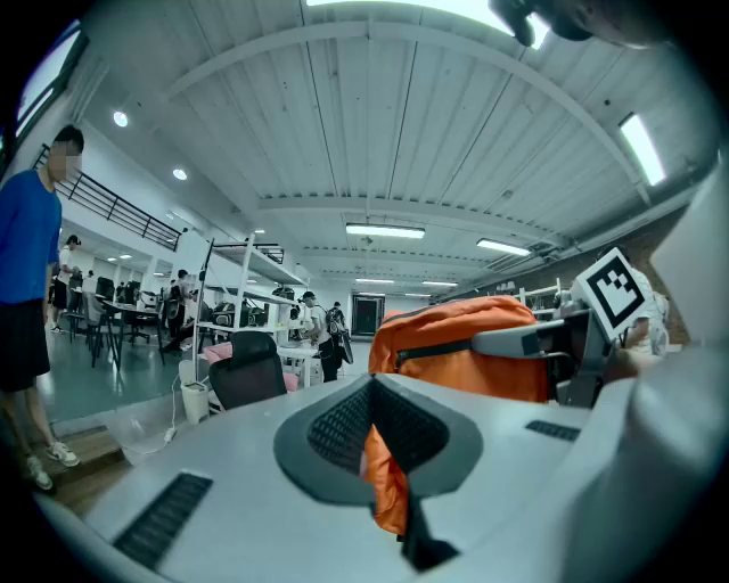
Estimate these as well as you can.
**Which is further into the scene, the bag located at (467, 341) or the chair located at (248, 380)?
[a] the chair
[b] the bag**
a

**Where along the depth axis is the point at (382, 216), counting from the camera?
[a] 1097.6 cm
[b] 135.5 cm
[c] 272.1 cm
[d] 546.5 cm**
c

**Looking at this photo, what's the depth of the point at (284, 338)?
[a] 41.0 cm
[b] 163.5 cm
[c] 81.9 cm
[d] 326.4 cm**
d

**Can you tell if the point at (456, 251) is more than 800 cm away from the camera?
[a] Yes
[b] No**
b

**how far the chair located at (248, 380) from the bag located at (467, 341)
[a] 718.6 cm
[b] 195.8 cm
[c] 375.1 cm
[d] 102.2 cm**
d

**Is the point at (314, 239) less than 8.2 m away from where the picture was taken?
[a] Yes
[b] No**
a

